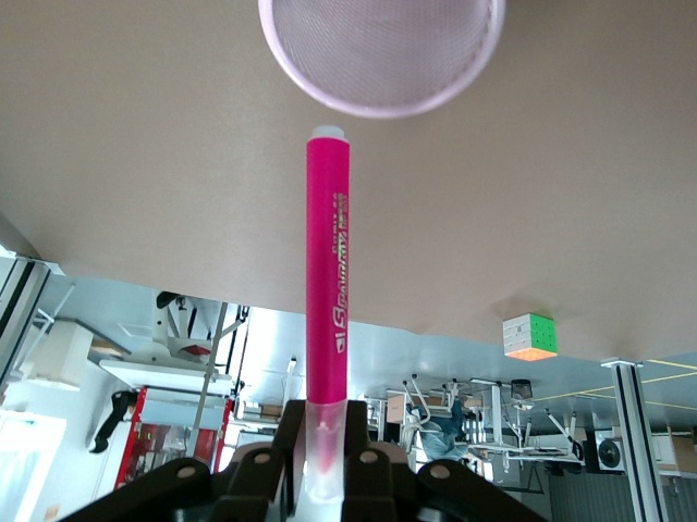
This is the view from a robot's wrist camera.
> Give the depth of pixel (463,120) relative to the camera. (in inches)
12.4 inches
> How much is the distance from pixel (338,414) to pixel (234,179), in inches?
12.5 inches
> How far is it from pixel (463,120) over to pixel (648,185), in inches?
7.4 inches
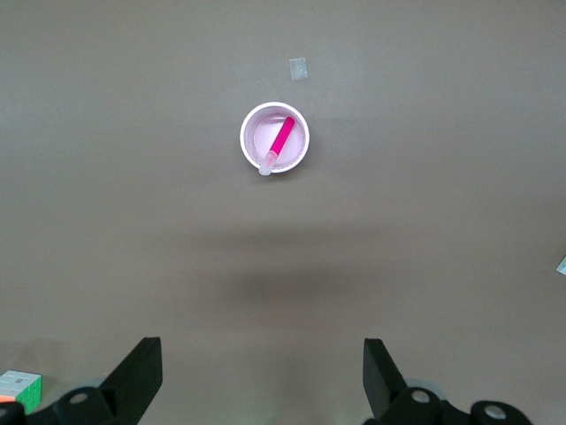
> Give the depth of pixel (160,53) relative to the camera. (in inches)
19.9 inches
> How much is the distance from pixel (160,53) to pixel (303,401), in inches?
24.9 inches
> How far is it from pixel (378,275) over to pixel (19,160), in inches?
24.1 inches
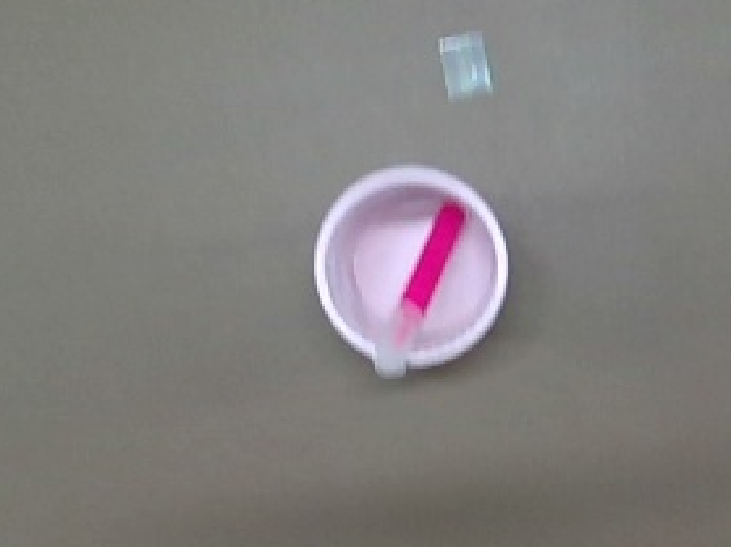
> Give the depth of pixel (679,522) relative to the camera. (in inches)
21.8 inches
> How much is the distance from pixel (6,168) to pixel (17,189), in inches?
0.5 inches
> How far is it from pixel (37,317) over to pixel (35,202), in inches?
2.5 inches
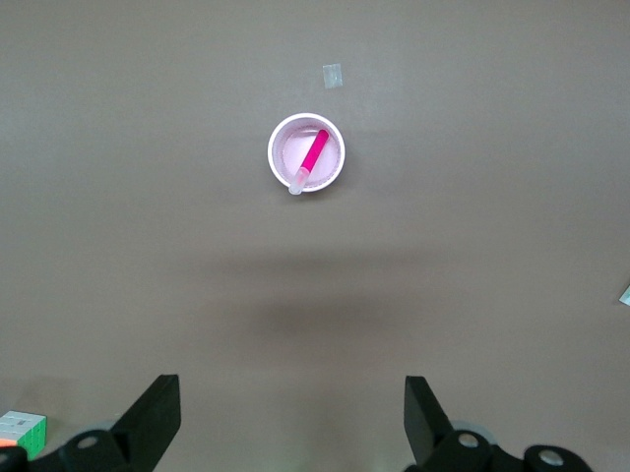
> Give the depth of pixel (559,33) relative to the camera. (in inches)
19.3 inches
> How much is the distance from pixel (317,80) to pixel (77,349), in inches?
21.7 inches
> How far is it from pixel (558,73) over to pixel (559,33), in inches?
1.9 inches
